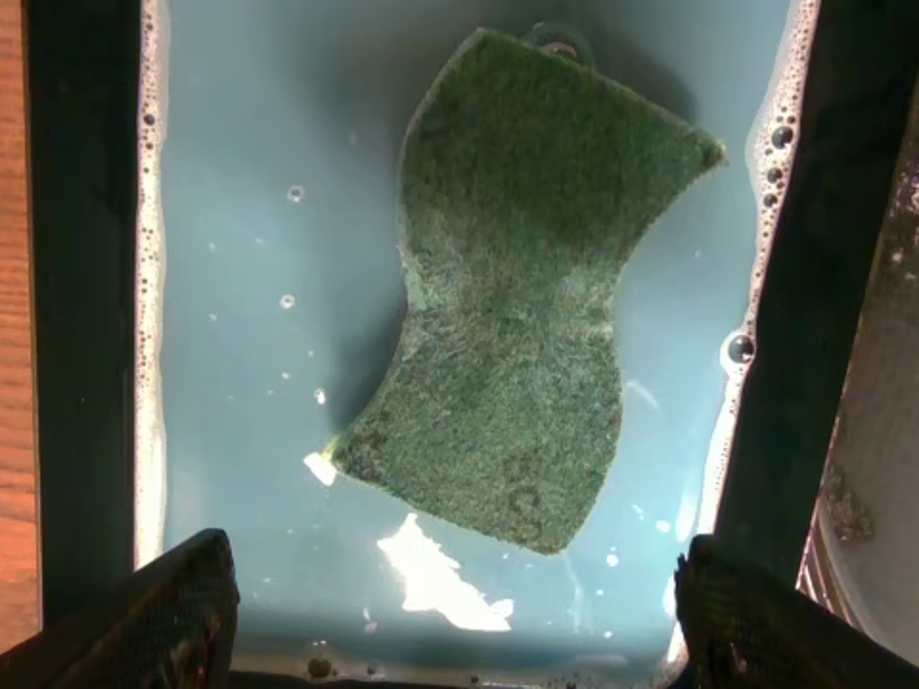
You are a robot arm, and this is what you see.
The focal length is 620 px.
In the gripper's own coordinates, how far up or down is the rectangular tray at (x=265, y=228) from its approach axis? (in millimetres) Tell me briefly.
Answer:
Move 27 mm up.
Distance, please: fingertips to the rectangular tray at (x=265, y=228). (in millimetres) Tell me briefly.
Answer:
110 mm in a straight line.
